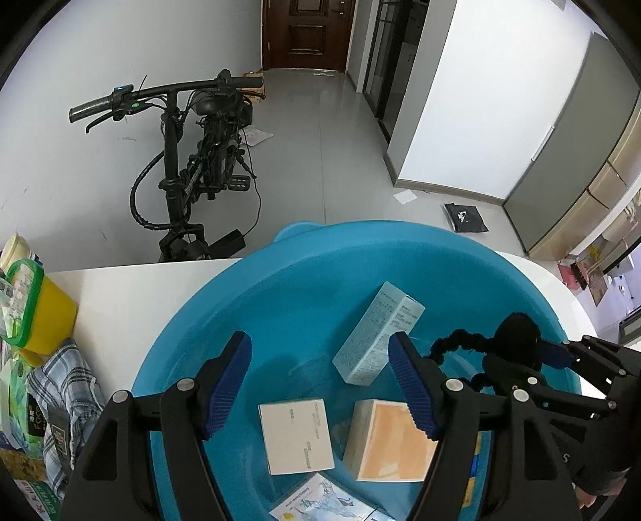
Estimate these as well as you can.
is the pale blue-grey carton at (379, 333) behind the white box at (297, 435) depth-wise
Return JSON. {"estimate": true}
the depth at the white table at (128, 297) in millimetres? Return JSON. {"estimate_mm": 218}
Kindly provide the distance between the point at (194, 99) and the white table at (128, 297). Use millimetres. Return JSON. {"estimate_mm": 456}
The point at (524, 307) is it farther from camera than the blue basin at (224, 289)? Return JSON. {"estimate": true}
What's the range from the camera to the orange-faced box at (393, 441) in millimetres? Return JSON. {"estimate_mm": 125}
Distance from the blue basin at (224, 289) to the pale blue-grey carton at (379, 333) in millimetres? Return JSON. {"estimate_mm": 109}
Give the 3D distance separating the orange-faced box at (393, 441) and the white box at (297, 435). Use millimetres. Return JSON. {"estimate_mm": 62}
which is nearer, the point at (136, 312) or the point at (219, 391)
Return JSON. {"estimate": "point at (219, 391)"}
